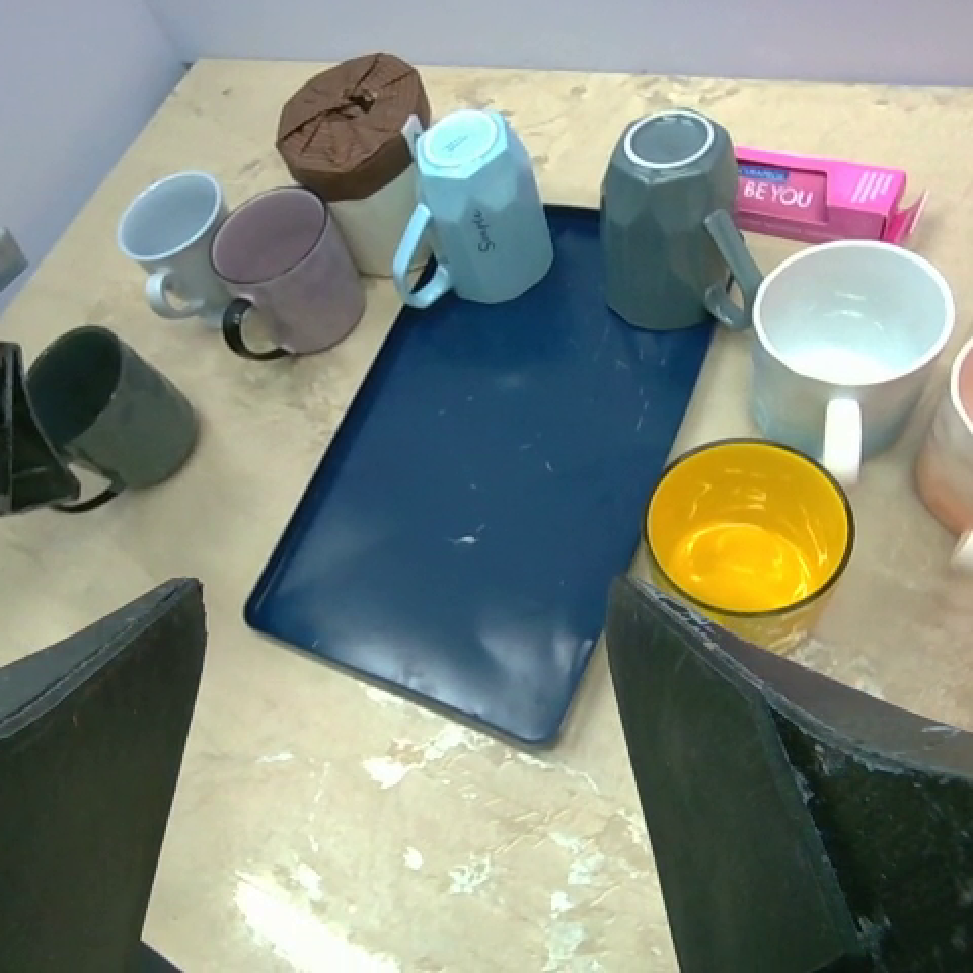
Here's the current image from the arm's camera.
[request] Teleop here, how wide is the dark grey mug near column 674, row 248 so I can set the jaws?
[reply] 0.073 m
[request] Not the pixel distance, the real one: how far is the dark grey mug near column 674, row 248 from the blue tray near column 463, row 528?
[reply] 0.203 m
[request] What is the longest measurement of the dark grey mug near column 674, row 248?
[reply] 0.125 m
